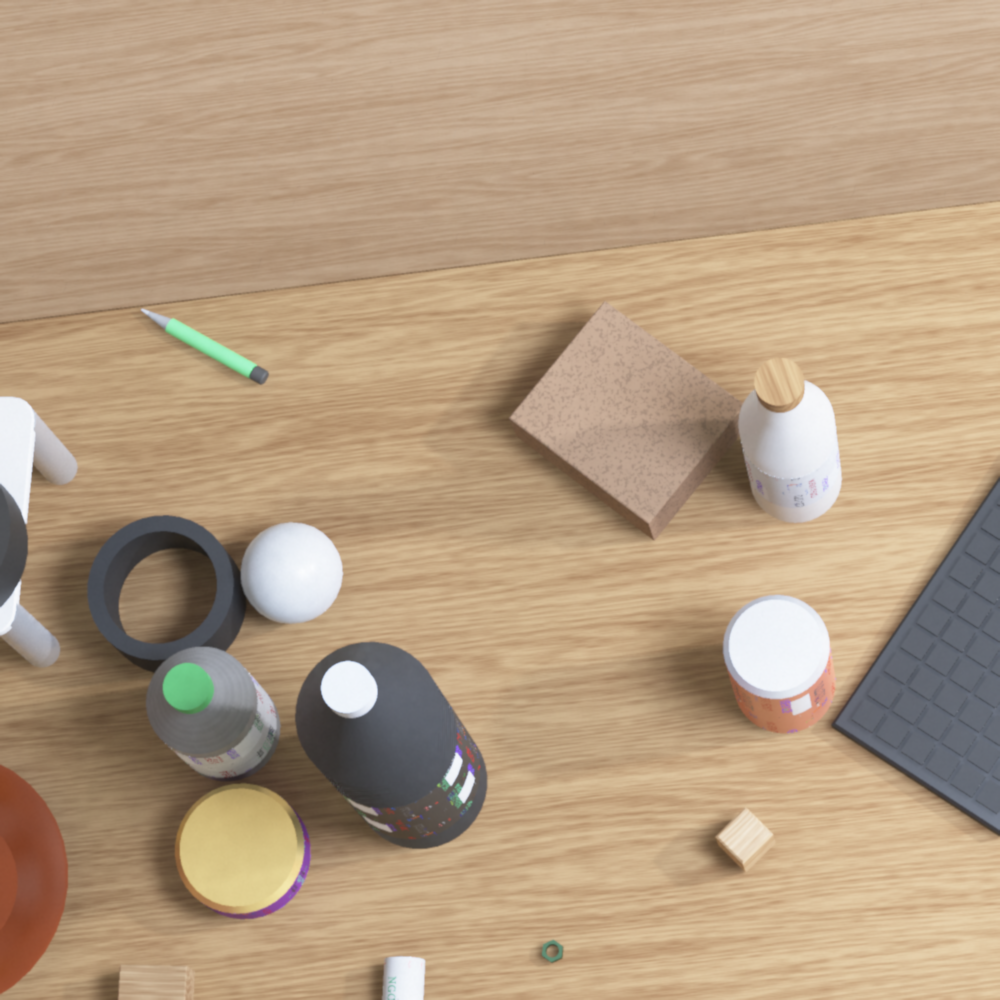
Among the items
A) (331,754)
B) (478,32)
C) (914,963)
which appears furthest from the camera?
(478,32)

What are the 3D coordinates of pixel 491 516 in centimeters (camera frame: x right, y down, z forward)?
(-0.6, 1.1, 256.0)

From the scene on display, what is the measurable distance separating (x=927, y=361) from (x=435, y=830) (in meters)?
0.454

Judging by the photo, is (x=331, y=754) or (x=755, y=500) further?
(x=755, y=500)

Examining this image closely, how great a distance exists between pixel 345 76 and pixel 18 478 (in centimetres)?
123.4

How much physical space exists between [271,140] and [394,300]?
41.57 inches

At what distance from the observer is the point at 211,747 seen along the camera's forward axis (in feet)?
8.000

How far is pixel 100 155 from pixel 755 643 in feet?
4.684

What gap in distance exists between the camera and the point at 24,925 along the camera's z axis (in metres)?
2.517

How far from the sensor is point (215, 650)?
245.5cm

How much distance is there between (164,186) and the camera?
3.633m

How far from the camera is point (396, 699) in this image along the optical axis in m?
2.256

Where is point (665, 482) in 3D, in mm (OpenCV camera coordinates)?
(108, -11, 2502)

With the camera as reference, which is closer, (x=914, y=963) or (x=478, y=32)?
(x=914, y=963)

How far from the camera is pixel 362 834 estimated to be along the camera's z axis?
251.6 centimetres

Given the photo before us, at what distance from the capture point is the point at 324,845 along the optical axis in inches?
99.12

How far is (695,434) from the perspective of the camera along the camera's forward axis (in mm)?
2507
